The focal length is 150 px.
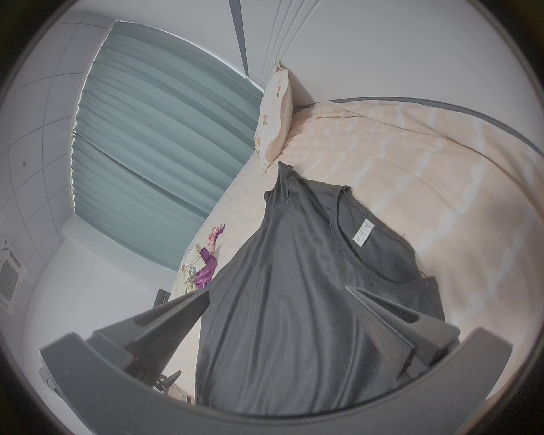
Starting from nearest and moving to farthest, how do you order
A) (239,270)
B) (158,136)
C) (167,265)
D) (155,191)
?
(239,270) → (158,136) → (155,191) → (167,265)

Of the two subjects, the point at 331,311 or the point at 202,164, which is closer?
the point at 331,311

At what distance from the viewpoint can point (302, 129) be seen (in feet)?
1.743

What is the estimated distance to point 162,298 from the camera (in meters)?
2.051

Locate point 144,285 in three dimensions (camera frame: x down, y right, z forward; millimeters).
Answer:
(1216, -2285, 1973)

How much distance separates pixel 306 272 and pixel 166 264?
300.5cm

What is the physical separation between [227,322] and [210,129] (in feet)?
5.356

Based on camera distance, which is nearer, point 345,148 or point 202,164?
point 345,148

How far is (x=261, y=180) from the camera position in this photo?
0.606 meters

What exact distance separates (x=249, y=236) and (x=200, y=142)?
4.723 feet

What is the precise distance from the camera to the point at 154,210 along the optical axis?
169.3cm

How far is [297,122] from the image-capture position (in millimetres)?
604

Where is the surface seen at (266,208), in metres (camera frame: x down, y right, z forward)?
(-0.025, -0.013, 0.404)

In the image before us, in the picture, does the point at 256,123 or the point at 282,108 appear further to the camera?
the point at 256,123

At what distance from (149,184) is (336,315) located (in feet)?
7.152

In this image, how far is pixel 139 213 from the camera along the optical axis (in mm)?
1674

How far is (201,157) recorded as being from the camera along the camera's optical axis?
146.5 centimetres

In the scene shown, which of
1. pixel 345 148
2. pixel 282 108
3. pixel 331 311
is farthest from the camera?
pixel 282 108

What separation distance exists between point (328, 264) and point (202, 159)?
170.4 centimetres

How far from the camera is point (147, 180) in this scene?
1.495 meters

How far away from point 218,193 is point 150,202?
0.971 metres

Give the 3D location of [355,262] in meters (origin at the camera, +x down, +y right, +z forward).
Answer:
(0.053, 0.102, 0.158)

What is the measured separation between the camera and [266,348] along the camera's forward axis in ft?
0.610
